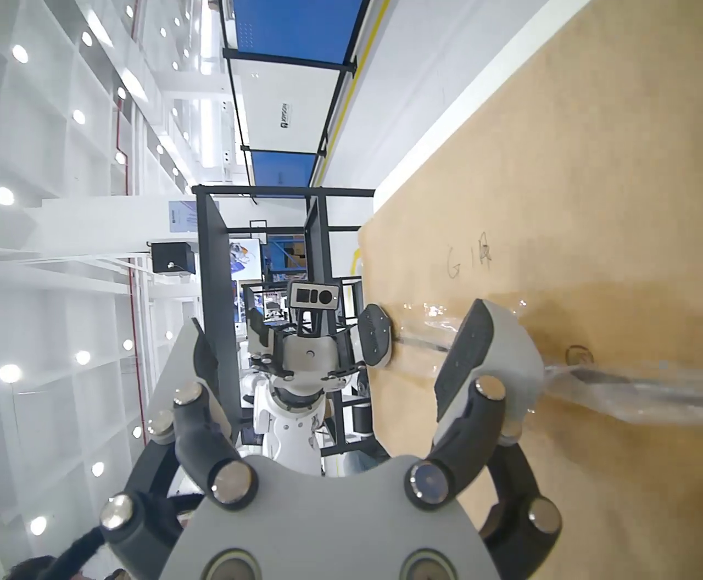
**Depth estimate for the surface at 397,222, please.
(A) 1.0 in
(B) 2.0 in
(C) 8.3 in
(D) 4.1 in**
C

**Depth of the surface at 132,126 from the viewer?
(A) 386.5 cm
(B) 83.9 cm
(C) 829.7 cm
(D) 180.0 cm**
A

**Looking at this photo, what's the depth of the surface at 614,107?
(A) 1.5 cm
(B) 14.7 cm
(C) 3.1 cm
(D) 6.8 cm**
D

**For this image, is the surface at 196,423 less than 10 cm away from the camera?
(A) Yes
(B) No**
A

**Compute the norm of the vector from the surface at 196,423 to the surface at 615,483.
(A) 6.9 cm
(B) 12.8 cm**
B

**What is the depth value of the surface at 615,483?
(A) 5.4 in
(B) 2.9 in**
B

